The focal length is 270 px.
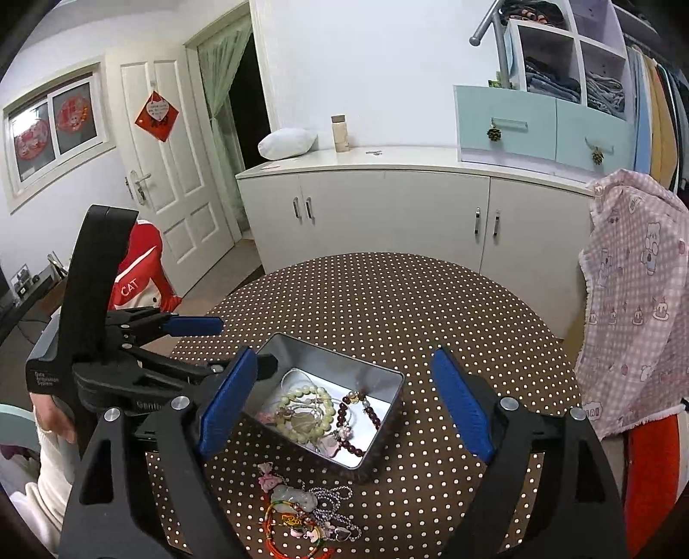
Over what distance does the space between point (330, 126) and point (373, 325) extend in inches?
53.16

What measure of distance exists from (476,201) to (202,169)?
2029 millimetres

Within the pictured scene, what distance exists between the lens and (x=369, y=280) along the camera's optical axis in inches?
17.06

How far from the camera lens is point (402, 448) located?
211 millimetres

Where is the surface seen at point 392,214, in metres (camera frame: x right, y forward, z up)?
(0.183, 0.972, 0.248)

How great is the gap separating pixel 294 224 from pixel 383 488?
45.58 inches

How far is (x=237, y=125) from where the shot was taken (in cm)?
203.5

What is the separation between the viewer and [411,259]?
465 millimetres

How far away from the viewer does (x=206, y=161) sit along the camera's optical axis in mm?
1858

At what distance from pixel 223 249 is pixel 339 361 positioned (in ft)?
7.439

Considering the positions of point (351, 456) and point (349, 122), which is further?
point (349, 122)

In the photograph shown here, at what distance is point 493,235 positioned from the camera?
82.8 centimetres

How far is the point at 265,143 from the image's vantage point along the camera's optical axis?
128.5 cm

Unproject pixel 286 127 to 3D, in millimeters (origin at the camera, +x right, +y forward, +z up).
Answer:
(-356, 1432, 951)

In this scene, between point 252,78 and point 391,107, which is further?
point 252,78

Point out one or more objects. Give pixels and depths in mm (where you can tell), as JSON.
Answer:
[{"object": "dark red bead bracelet", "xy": [345, 424]}, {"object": "pale green bead bracelet", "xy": [307, 413]}, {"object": "open silver tin", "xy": [388, 413], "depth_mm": 182}, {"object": "polka-dot round table", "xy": [409, 301], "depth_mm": 379}, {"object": "pink checked cloth", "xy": [637, 301]}]

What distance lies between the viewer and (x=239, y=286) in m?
1.785

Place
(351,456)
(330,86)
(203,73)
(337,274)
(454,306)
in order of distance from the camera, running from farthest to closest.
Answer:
1. (203,73)
2. (330,86)
3. (337,274)
4. (454,306)
5. (351,456)
